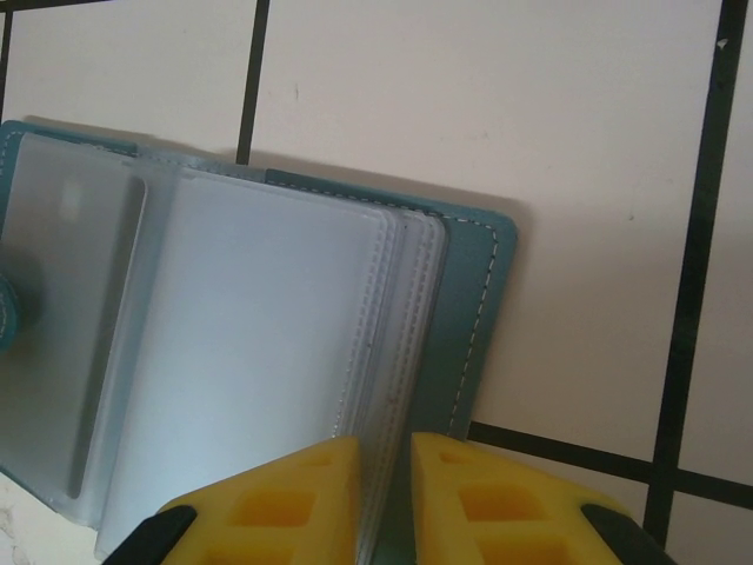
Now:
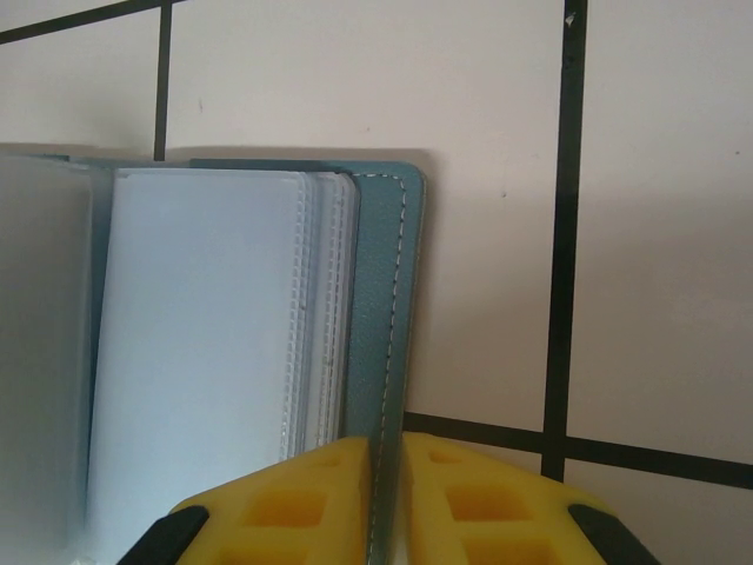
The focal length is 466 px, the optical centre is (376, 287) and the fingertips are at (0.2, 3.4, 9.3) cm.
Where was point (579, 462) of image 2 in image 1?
[690, 496]
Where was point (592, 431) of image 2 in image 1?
[705, 465]
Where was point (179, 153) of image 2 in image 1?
[257, 159]
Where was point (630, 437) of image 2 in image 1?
[745, 475]
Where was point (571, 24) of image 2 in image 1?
[723, 47]
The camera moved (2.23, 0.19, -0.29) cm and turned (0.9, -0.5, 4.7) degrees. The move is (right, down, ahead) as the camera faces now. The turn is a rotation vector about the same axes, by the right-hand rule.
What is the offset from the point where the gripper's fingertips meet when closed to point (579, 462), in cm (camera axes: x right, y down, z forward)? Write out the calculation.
In image 1: (690, 496)
Lens distortion: small
Without the rotation = (690, 496) rotated by (-0.9, 0.5, -4.7) degrees = (715, 479)
Parallax in x = 715 - 579 = 136 px
Pixels from centre = 715 - 376 = 339 px
Depth = (focal length × move right - pixels from centre × move ahead) / parallax = (466 × 2.23 - 339 × (-0.29)) / 136 = (1039.18 - (-98.31)) / 136 = 1137.49 / 136 = 8.4 cm
Right of the camera = (x - centre x) × depth / focal length = (579 - 376) × 8.4 / 466 = 3.7 cm
Down from the camera = (y - centre y) × depth / focal length = (462 - 287) × 8.4 / 466 = 3.2 cm
From the fingertips = (right, down, depth) - fingertips = (3.7, 3.2, 8.4) - (0.2, 3.4, 9.3) = (3.5, -0.2, -0.9) cm
Between the fingers? maybe
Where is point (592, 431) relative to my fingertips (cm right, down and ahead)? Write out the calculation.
In image 1: (705, 465)
Lens distortion: small
Without the rotation = (705, 465) rotated by (-0.9, 0.5, -4.7) degrees = (727, 446)
Parallax in x = 727 - 592 = 135 px
Pixels from centre = 727 - 376 = 351 px
Depth = (focal length × move right - pixels from centre × move ahead) / parallax = (466 × 2.23 - 351 × (-0.29)) / 135 = (1039.18 - (-101.79)) / 135 = 1140.97 / 135 = 8.5 cm
Right of the camera = (x - centre x) × depth / focal length = (592 - 376) × 8.5 / 466 = 3.9 cm
Down from the camera = (y - centre y) × depth / focal length = (431 - 287) × 8.5 / 466 = 2.6 cm
From the fingertips = (right, down, depth) - fingertips = (3.9, 2.6, 8.5) - (0.2, 3.4, 9.3) = (3.7, -0.8, -0.8) cm
Between the fingers? maybe
